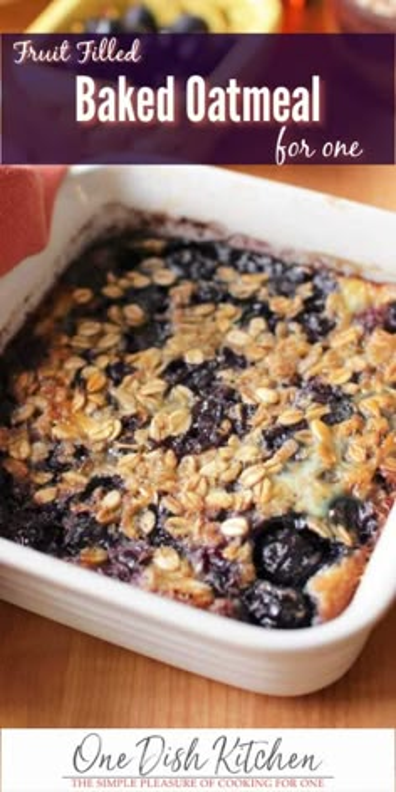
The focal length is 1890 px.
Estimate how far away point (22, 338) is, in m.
0.473
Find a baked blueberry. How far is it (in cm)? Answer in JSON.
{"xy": [287, 551], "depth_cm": 41.5}
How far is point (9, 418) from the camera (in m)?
0.453
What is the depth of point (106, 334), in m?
0.473
